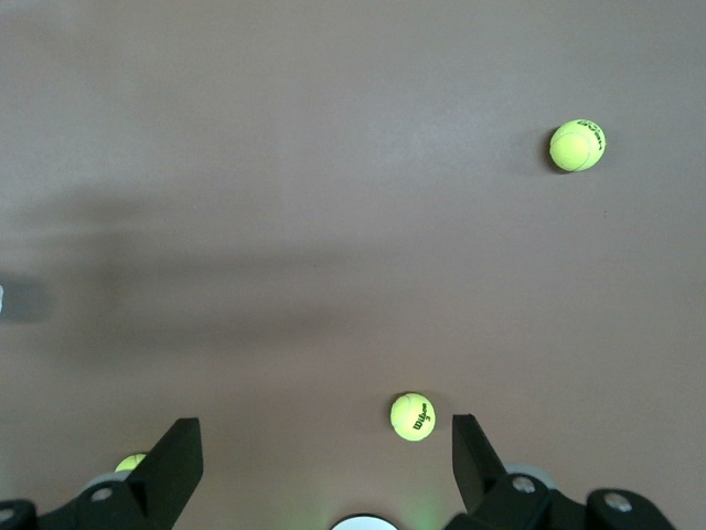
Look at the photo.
Operator: How far away does the point at (549, 95) sit from the point where this was shot (centimetres)? Number only.
Robot: 58.6
Operator: Depth of the point at (515, 274) from the viewer (centimetres)? Number only.
Robot: 63.6
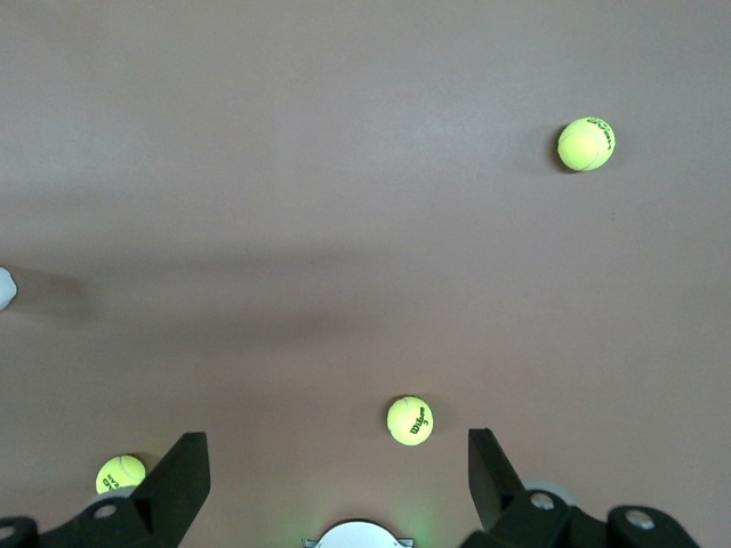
Operator: How far away does the point at (372, 498) sit from the point where this was shot (centimetres)? Number only.
Robot: 72.2
Operator: Depth of the point at (34, 360) from the viewer (centimetres)? Number only.
Robot: 68.3
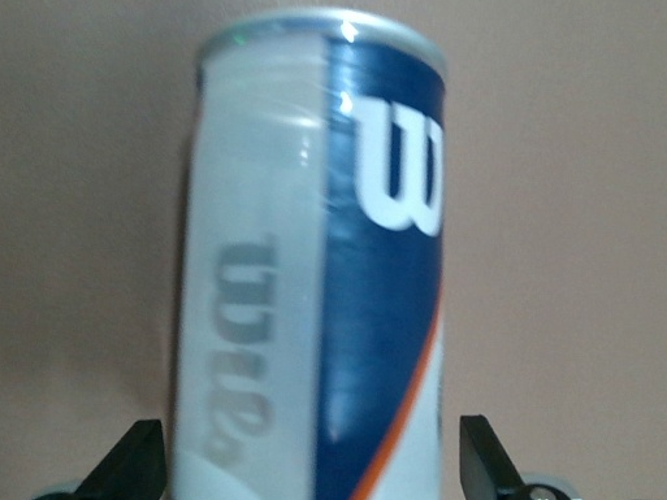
Operator: How far away does the point at (116, 360) sit from the point where this was shot (centimetres)? Number only.
Robot: 16.9
Operator: Depth of the point at (193, 422) from the viewer (centimetres)? Number only.
Robot: 11.9
